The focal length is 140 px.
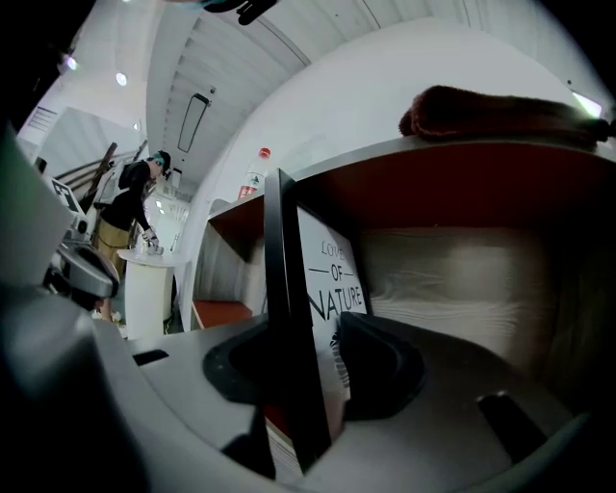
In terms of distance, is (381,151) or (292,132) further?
(292,132)

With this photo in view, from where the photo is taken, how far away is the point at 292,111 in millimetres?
514

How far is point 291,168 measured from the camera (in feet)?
0.51

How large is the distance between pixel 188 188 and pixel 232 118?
117.87 inches

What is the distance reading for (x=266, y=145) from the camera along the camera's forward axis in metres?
0.56

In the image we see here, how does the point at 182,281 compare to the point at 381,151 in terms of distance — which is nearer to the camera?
the point at 381,151

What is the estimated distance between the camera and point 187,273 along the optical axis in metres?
1.19

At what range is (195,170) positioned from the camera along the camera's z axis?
8.601 ft

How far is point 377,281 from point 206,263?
1.246 feet

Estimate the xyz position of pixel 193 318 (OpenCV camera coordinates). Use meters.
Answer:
(-0.293, 0.188, 0.287)

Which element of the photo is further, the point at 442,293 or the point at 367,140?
the point at 367,140

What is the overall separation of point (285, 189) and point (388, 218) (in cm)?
11.9

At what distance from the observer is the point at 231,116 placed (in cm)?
142.9

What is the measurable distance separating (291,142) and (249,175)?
19.8 centimetres

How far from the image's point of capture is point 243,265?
15.72 inches

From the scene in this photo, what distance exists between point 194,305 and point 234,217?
22.5cm

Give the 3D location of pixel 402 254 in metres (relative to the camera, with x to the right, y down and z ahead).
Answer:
(0.118, 0.014, 0.167)

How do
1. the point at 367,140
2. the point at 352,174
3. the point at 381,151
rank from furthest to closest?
the point at 367,140 → the point at 352,174 → the point at 381,151

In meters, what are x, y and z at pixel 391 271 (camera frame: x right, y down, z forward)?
(0.105, 0.035, 0.171)

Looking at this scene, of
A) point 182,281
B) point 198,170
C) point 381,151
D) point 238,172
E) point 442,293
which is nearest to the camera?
point 381,151

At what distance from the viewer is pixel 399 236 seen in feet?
0.57

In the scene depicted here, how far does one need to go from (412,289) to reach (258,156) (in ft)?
1.52

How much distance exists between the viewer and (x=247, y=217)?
23.9 centimetres
